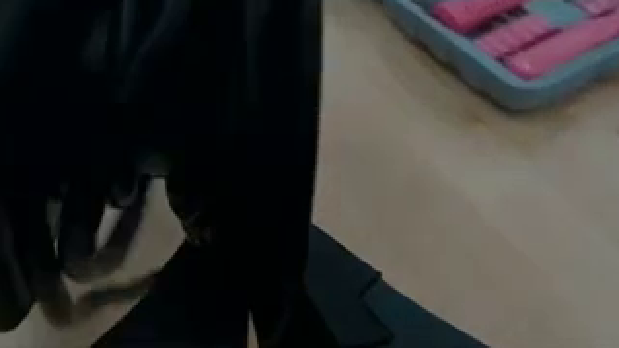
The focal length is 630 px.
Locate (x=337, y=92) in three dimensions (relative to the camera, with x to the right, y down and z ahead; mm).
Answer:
(15, -48, 373)

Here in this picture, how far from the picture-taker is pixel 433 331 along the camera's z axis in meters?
0.067

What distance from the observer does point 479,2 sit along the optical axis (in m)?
0.393

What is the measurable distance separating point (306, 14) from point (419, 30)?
1.066 feet

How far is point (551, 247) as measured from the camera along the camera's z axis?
1.018 feet

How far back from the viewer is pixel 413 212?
0.320 meters

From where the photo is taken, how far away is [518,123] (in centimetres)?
35.9

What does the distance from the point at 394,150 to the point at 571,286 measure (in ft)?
0.330

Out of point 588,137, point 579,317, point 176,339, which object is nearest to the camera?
point 176,339

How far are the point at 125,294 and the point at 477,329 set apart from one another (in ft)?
0.498

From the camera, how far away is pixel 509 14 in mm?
397

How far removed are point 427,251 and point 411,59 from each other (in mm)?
134

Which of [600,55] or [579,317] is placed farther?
[600,55]

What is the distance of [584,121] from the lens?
0.361 metres

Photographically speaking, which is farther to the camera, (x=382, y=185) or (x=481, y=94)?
(x=481, y=94)

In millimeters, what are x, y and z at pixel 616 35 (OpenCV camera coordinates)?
(163, -76, 371)

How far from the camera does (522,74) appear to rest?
0.350m

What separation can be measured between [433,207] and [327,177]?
52 millimetres

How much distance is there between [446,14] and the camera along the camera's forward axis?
38.4 cm

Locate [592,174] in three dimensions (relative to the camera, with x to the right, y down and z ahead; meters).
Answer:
(0.134, -0.002, 0.338)

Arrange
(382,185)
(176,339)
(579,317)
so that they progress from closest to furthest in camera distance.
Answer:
(176,339), (579,317), (382,185)

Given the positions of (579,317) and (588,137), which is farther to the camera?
(588,137)
